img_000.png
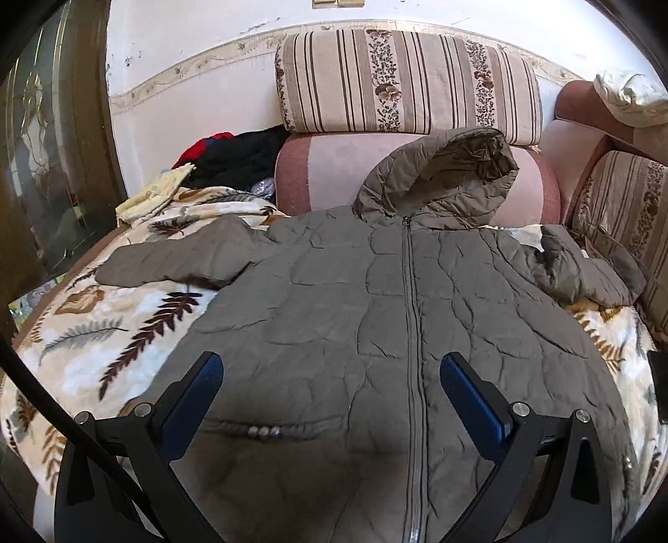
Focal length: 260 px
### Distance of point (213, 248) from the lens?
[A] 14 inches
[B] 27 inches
[A]

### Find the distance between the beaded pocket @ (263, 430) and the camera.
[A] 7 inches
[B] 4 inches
[A]

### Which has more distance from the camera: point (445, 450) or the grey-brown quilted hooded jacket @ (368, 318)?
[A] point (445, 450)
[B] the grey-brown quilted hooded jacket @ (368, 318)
[B]

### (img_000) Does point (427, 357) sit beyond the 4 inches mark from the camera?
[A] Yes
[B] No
[A]

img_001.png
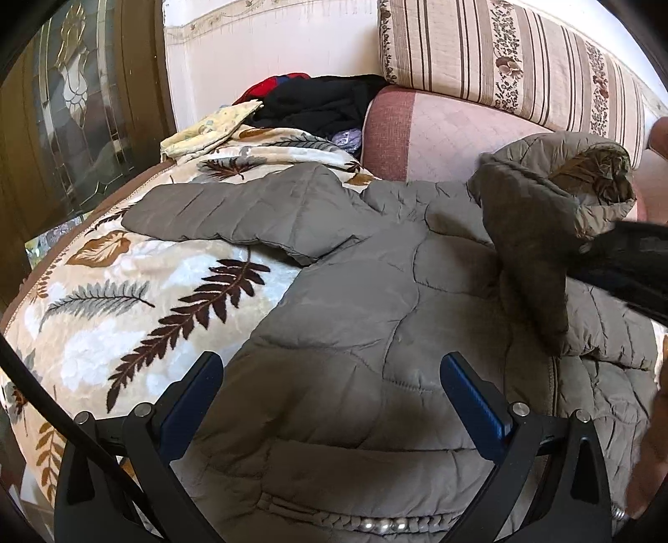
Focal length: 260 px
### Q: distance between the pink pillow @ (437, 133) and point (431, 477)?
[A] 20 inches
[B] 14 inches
[A]

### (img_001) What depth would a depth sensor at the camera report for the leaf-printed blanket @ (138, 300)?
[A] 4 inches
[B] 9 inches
[B]

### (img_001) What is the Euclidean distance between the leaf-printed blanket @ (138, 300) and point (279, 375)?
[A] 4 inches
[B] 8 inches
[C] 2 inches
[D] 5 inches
[B]

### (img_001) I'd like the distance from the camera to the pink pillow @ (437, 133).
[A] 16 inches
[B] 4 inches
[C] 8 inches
[A]

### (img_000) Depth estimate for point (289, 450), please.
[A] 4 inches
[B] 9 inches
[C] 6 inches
[C]

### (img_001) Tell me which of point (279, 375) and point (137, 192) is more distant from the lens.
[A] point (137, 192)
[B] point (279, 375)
[A]

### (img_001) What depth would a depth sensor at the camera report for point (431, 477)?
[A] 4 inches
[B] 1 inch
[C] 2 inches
[A]

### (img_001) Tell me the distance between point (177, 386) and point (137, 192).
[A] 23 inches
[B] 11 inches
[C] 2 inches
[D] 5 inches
[A]

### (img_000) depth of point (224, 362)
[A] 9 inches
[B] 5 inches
[A]

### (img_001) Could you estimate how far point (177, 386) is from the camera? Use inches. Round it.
3 inches

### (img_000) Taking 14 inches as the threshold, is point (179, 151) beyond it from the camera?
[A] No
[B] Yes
[B]

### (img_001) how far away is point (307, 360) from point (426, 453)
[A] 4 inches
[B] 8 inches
[A]

